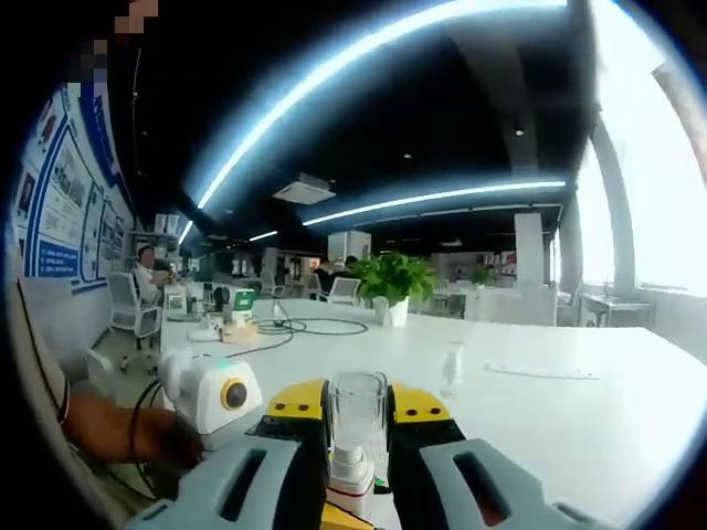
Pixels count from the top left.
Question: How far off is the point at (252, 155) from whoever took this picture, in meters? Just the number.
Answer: 2.912

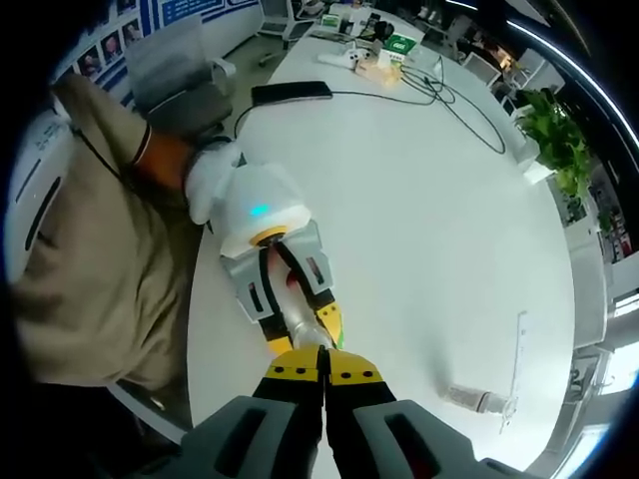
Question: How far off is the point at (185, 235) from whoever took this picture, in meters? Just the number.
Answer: 0.259

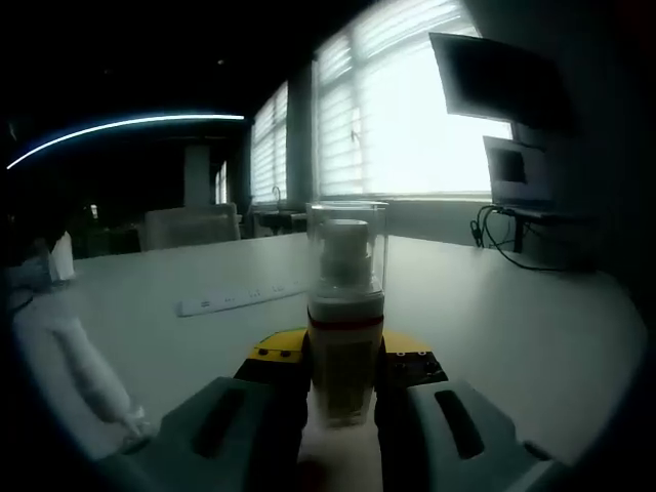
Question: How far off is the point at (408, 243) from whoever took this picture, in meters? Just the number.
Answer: 0.693

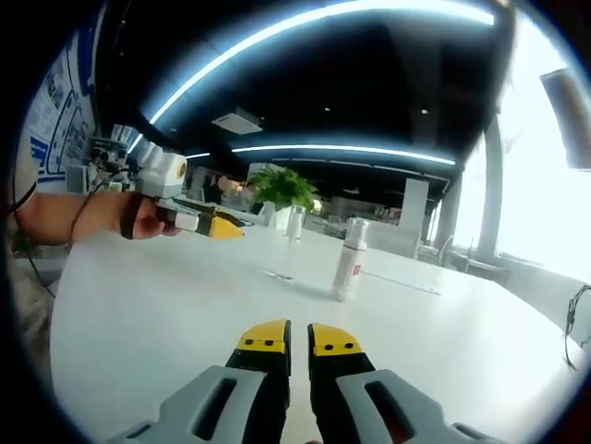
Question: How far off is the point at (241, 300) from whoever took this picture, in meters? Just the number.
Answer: 0.210

